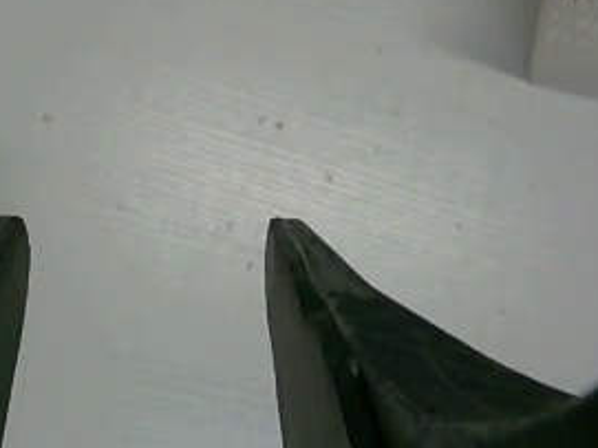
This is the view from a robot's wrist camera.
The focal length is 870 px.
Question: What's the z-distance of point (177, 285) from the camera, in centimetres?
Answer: 34.6 cm.

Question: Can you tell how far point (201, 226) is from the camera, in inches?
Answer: 13.7 in.

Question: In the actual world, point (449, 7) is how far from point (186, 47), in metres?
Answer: 0.117 m.

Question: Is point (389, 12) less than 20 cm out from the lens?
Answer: No.

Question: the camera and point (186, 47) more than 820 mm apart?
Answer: No.

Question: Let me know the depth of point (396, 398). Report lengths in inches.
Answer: 3.0 in.

